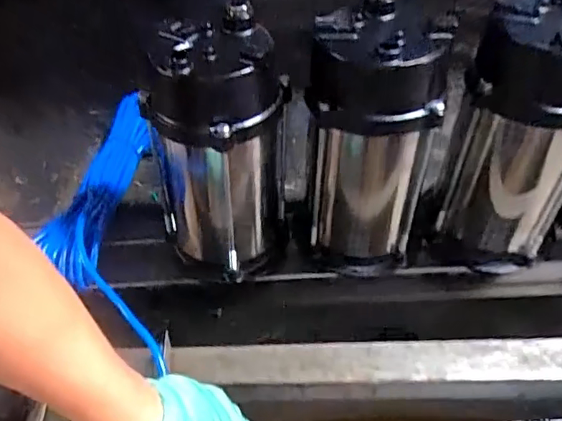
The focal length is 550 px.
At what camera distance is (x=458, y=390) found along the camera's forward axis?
0.536m

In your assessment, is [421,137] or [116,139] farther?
[116,139]

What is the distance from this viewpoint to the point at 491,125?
515mm

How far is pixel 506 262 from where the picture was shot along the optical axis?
602mm

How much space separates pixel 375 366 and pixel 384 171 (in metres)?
0.209

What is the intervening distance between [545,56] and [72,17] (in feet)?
3.668

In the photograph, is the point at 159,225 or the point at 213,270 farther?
the point at 159,225

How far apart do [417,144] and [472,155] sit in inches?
3.01

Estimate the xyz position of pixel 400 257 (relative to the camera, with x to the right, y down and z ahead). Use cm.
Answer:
(12.5, 5.0, 60.3)

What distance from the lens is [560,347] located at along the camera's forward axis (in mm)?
549

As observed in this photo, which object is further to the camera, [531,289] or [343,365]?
[531,289]

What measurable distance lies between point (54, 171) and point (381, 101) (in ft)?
1.624

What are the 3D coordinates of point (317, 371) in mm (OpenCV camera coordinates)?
(34, 153, 530)

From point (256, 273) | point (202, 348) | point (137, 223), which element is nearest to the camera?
point (202, 348)

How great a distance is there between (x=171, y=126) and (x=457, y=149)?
27.9 cm

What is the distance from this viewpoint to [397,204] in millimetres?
570

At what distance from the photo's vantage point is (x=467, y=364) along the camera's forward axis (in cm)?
54.0

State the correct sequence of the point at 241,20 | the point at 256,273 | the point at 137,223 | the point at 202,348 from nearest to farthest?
the point at 241,20 < the point at 202,348 < the point at 256,273 < the point at 137,223

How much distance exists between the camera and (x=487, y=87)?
488 millimetres

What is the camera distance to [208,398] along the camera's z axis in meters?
0.448

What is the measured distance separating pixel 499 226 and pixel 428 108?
0.610 feet

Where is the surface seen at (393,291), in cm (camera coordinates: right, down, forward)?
(12.5, 9.1, 63.8)

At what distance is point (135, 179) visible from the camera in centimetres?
71.9
